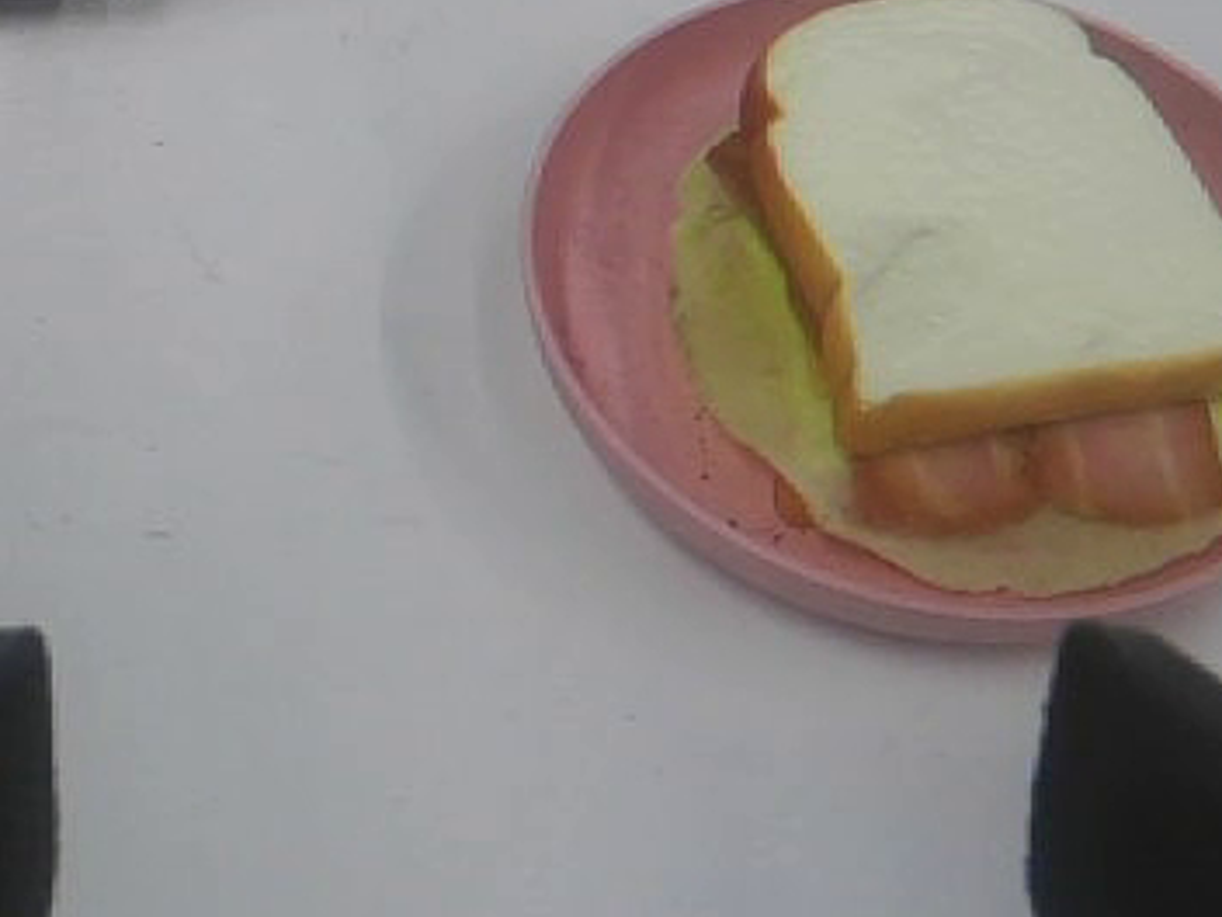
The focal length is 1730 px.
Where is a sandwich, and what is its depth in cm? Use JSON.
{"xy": [973, 300], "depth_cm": 39.8}
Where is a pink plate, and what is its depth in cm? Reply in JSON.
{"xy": [602, 192], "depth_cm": 46.8}
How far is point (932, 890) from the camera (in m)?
0.36
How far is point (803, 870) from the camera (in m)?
0.36
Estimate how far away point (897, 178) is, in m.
0.42
